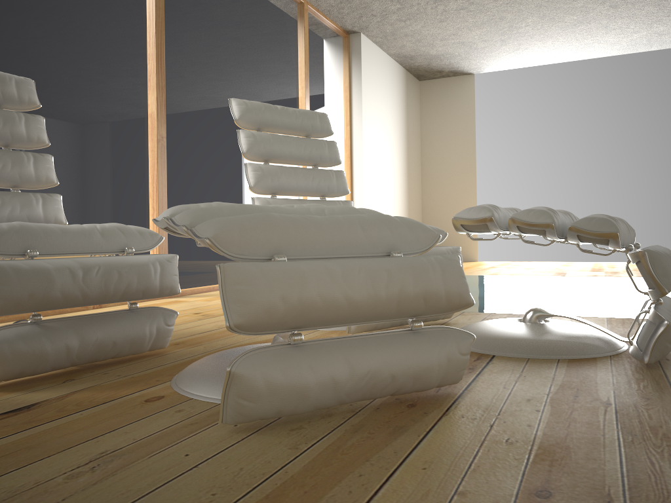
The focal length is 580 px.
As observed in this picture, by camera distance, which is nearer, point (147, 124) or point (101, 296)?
point (101, 296)

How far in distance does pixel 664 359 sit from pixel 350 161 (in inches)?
181

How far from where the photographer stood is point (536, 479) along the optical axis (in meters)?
0.81

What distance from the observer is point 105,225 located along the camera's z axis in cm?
167

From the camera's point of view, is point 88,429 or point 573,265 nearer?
point 88,429

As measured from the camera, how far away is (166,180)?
3447 mm

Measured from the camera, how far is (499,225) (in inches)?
66.7

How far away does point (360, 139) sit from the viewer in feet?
19.6

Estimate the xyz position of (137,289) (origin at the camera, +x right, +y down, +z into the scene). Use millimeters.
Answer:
(-545, 154, 1601)

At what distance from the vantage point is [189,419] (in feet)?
3.64

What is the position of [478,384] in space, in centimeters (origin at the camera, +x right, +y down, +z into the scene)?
(33, 35, 134)

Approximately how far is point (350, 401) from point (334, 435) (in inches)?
4.8

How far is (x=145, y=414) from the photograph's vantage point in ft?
3.75

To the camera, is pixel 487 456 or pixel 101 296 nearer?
pixel 487 456

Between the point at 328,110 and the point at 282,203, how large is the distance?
3.29 m

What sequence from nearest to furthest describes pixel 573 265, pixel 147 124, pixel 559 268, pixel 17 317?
pixel 17 317
pixel 147 124
pixel 559 268
pixel 573 265

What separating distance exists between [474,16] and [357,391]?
5230 millimetres

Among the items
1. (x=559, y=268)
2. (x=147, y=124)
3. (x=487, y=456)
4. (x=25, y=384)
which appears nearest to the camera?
(x=487, y=456)

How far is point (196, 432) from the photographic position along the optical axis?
1032mm

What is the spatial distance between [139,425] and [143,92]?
8.62 feet

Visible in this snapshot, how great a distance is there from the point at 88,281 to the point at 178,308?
145 cm

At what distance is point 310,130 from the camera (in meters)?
2.79

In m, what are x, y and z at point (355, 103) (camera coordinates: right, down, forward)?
(0.21, -1.35, 6.00)
